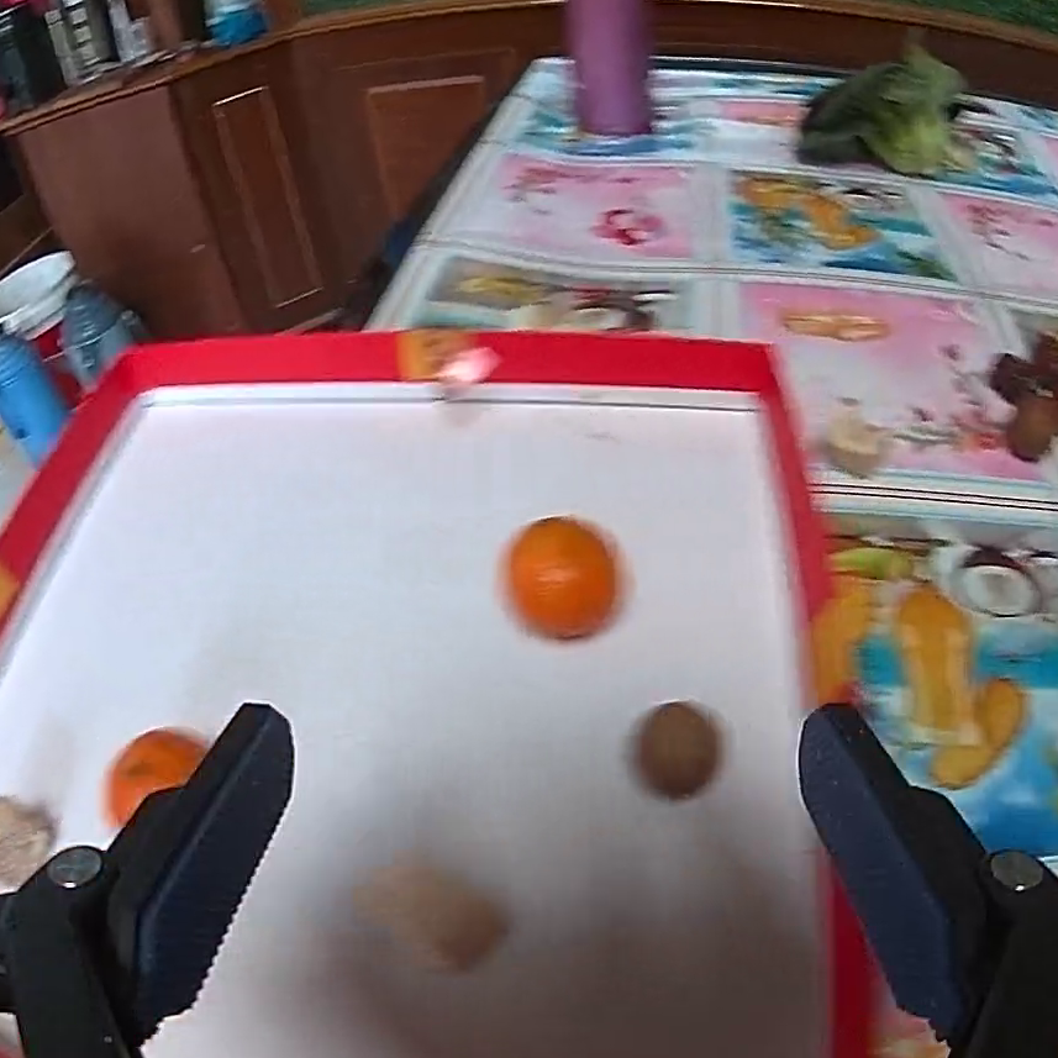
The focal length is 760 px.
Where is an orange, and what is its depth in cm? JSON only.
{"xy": [561, 562], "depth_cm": 19.6}
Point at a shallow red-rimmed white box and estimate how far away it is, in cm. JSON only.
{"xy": [279, 522], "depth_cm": 24.6}
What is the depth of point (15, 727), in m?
0.192
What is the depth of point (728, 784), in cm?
18.2
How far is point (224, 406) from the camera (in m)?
0.288
